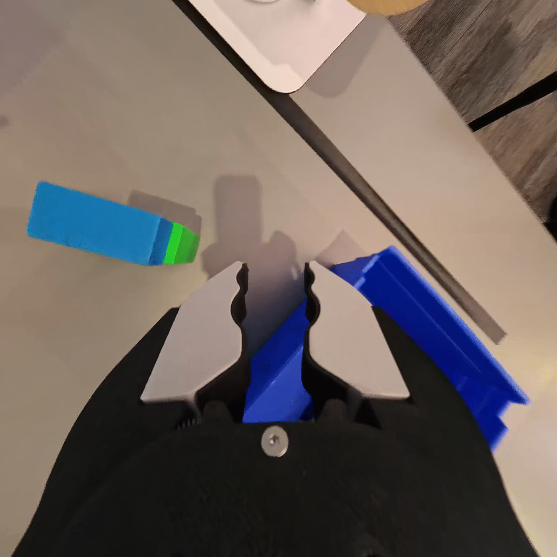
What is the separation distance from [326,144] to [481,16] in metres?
1.649

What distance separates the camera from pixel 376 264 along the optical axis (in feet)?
0.696

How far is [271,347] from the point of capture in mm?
241

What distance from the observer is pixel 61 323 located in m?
0.232

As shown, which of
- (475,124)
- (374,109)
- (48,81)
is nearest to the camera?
(48,81)

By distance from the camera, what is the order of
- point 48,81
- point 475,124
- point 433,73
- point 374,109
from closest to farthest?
point 48,81
point 374,109
point 475,124
point 433,73

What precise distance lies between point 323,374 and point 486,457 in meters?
0.038

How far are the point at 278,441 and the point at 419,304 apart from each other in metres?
0.212

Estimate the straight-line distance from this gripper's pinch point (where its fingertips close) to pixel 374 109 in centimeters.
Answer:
26.6

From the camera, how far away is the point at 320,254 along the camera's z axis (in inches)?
11.05

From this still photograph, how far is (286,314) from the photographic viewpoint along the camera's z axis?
0.910 ft

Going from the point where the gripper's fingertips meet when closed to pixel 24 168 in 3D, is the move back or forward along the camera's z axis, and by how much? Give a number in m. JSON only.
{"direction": "forward", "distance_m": 0.071}

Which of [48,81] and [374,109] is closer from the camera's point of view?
[48,81]

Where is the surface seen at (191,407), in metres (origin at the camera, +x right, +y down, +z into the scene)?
(-0.023, 0.035, 0.063)

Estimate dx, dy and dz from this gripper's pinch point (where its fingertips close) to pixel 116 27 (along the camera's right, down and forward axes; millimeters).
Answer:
(-153, -233, 78)

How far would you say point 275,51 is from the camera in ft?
0.820

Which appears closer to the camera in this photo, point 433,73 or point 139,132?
point 139,132

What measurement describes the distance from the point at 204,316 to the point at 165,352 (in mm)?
19

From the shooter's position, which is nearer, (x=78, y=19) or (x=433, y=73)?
(x=78, y=19)

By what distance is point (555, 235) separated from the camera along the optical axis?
1272 mm

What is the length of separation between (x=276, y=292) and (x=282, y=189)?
118 mm

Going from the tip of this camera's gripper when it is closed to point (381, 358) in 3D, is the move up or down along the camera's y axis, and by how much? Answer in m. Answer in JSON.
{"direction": "down", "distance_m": 0.032}

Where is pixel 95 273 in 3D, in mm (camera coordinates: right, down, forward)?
(-184, -5, 235)

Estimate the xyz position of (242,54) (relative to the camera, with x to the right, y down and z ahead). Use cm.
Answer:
(-3.8, -23.3, 24.3)

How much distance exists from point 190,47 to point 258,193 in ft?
0.511

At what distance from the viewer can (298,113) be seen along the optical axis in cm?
26.4

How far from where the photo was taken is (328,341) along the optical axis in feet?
0.259
